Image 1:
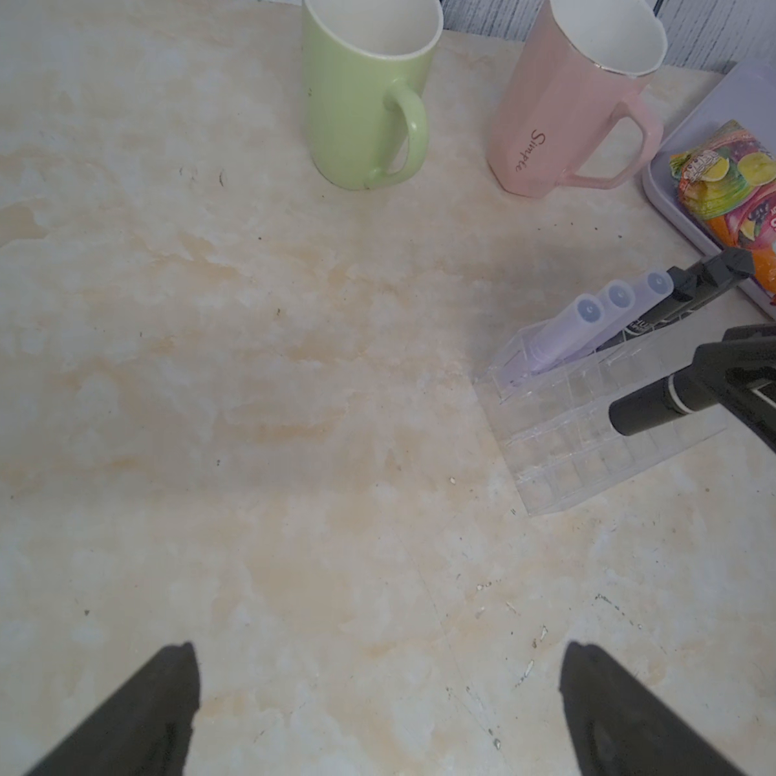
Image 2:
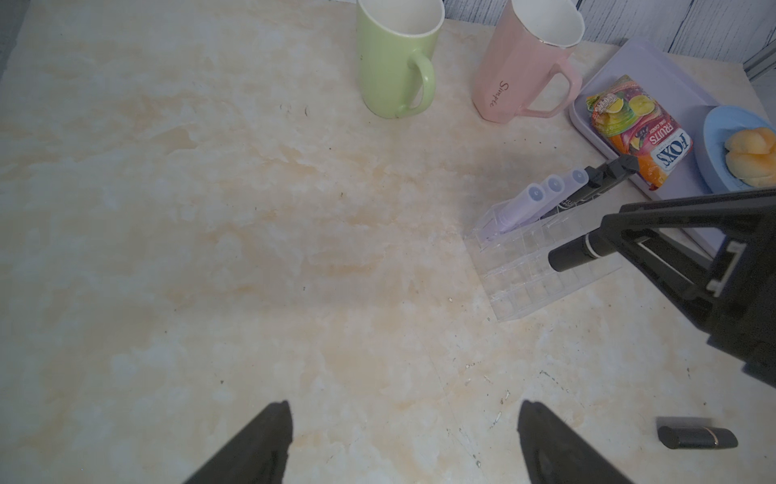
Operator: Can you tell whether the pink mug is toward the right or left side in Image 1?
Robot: Right.
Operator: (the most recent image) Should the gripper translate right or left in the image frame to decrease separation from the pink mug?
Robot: Right.
